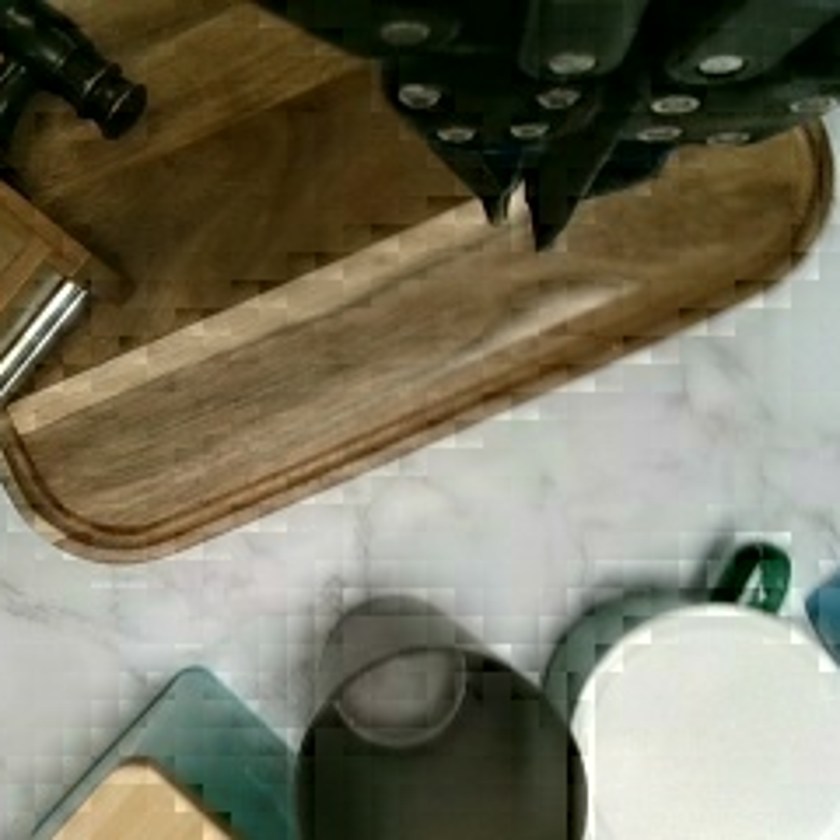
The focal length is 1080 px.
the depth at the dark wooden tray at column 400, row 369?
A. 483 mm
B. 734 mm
A. 483 mm
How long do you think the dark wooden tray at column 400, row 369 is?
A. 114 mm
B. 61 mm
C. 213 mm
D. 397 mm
D. 397 mm
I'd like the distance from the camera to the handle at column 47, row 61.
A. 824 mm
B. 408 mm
B. 408 mm
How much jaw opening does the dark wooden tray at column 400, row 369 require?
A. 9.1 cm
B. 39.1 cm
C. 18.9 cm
A. 9.1 cm
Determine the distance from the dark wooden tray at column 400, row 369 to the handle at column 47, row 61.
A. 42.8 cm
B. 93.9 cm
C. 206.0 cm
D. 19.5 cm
D. 19.5 cm
